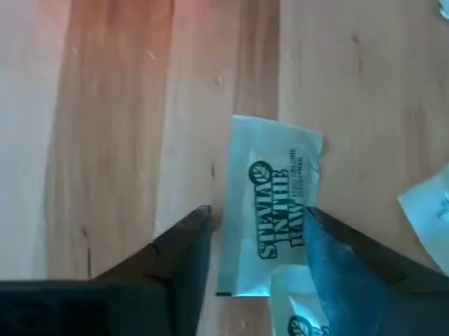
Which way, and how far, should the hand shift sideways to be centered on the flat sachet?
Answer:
right: 0.004 meters
